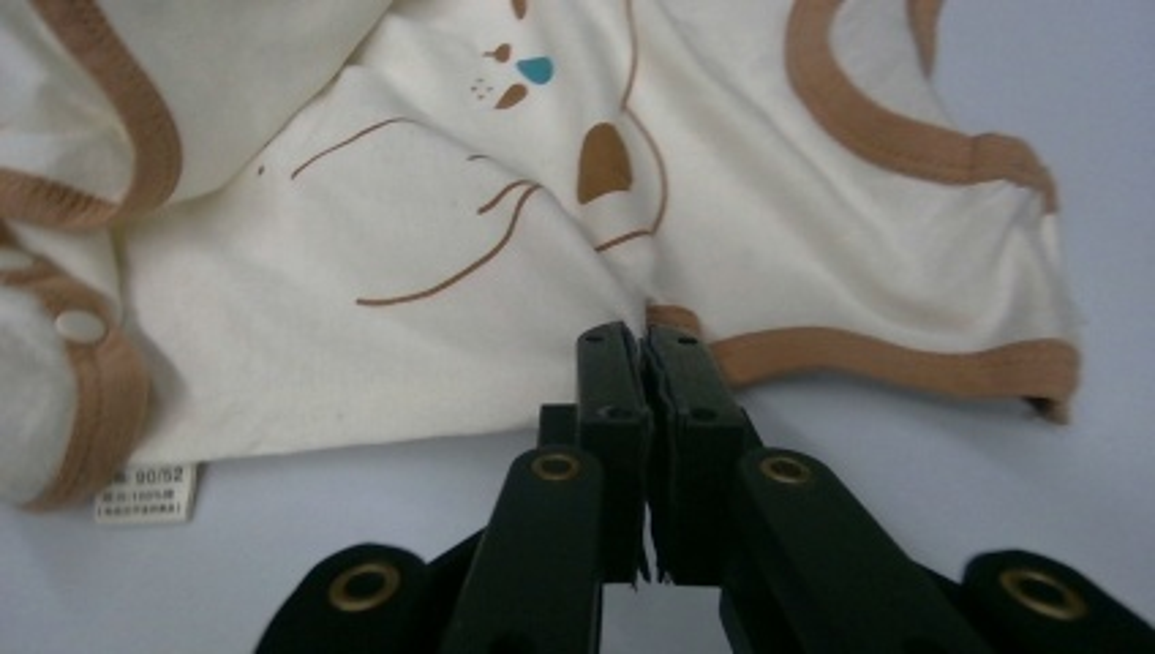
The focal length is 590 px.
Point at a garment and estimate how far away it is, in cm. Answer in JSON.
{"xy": [559, 167], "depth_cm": 15.6}
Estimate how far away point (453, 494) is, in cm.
10.6
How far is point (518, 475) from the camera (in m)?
0.07
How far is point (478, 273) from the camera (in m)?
0.13
